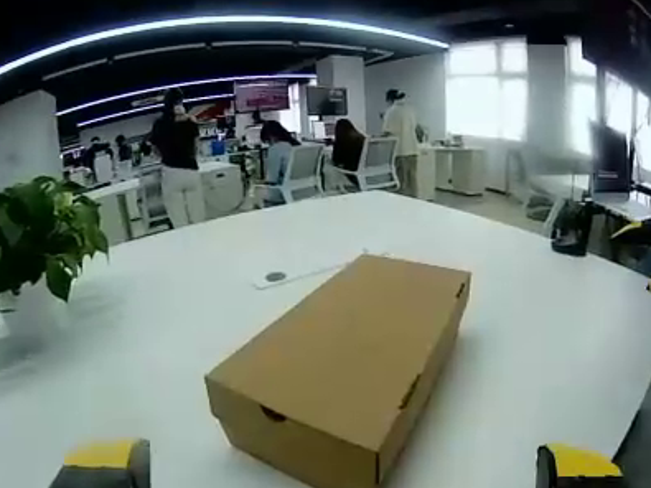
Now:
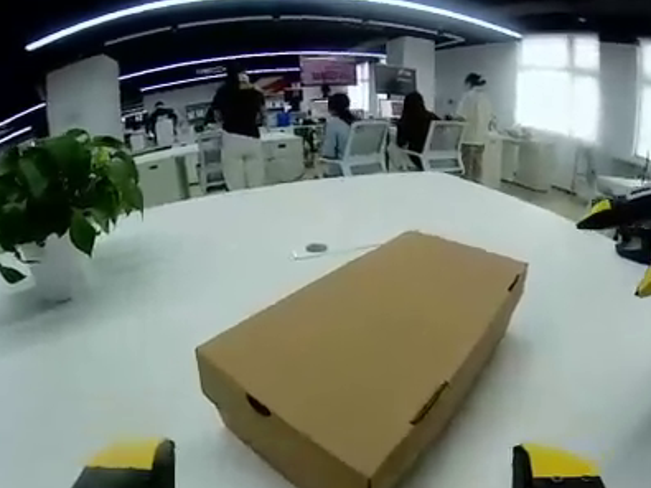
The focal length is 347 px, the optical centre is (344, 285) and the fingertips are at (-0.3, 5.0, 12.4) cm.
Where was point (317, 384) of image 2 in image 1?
[317, 390]
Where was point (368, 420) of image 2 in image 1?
[364, 410]
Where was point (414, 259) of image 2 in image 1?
[377, 280]
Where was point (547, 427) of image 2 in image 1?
[506, 406]
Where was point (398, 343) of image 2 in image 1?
[374, 350]
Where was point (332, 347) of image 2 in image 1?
[322, 360]
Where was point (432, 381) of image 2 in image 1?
[408, 376]
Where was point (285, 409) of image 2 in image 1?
[296, 412]
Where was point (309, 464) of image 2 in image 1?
[319, 455]
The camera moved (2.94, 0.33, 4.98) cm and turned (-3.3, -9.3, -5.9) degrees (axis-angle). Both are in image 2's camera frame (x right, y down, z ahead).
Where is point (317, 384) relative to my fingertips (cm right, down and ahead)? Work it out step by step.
Same point in image 1: (317, 390)
Lens distortion: small
With the camera's turn undone = (317, 390) rotated by (3.3, 9.3, 5.9) degrees = (364, 368)
Disparity in x = 364 - 317 = 47 px
Pixels from centre = 364 - 344 = 20 px
Depth = (focal length * move right - pixels from centre * move ahead) / disparity = (347 * 2.94 - 20 * 4.98) / 47 = (1020.18 - 99.6) / 47 = 920.58 / 47 = 19.6 cm
Right of the camera ~ -1.6 cm
Down from the camera ~ 5.8 cm
From the fingertips = (right, down, depth) - fingertips = (-1.6, 5.8, 19.6) - (-0.3, 5.0, 12.4) = (-1.3, 0.8, 7.2) cm
Would the fingertips close on that exact spot? no
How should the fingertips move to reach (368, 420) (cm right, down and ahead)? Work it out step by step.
Same point in image 1: (364, 410)
Lens distortion: small
With the camera's turn undone = (364, 410) rotated by (3.3, 9.3, 5.9) degrees = (408, 394)
Disparity in x = 408 - 368 = 40 px
Pixels from centre = 408 - 344 = 64 px
Depth = (focal length * move right - pixels from centre * move ahead) / disparity = (347 * 2.94 - 64 * 4.98) / 40 = (1020.18 - 318.72) / 40 = 701.46 / 40 = 17.5 cm
Right of the camera ~ 1.2 cm
Down from the camera ~ 7.2 cm
From the fingertips = (right, down, depth) - fingertips = (1.2, 7.2, 17.5) - (-0.3, 5.0, 12.4) = (1.5, 2.2, 5.1) cm
Would the fingertips close on that exact spot? no
